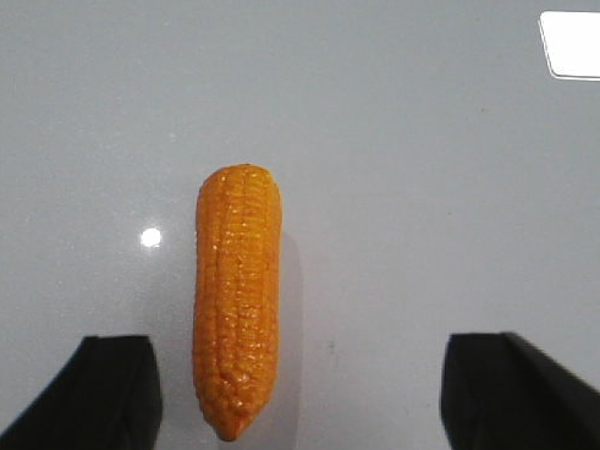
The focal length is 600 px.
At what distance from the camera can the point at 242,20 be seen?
0.436 metres

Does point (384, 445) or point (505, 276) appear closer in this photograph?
point (384, 445)

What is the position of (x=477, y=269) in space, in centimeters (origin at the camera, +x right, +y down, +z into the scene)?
(9.6, 2.4, 33.0)

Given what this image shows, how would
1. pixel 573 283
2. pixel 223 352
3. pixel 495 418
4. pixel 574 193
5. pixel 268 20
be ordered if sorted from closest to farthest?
pixel 495 418
pixel 223 352
pixel 573 283
pixel 574 193
pixel 268 20

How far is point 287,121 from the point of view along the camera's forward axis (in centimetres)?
38.5

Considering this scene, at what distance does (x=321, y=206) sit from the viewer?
350 mm

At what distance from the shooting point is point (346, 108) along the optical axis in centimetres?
39.1

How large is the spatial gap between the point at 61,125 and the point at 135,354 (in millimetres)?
315

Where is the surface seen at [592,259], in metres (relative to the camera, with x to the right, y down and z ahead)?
(0.159, 0.019, 0.334)

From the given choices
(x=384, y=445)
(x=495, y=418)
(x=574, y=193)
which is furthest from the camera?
(x=574, y=193)

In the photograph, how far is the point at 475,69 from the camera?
0.412 m

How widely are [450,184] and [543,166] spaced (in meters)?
0.059

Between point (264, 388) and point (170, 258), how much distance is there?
0.335ft

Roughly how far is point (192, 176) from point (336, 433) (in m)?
0.169

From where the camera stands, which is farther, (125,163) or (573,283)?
(125,163)

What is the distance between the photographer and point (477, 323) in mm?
313

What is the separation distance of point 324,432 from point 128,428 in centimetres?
20.6

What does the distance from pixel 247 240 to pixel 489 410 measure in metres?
0.202

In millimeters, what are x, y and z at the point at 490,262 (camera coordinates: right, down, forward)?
(104, 20, 332)

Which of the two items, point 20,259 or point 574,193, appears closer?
point 20,259

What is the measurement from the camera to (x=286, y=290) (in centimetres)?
32.1

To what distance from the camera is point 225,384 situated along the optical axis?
10.12 inches

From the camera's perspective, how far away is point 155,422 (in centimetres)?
10.9
